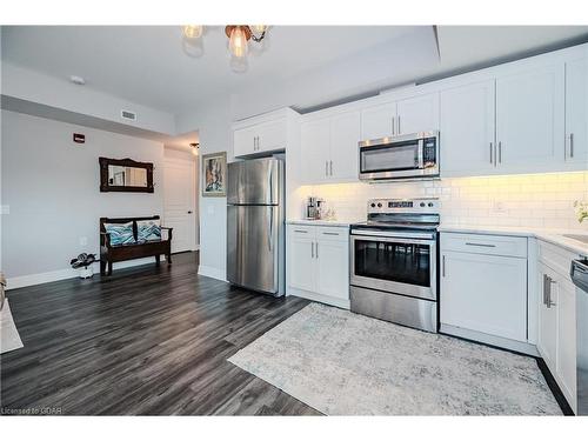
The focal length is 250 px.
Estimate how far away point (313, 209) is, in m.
3.52
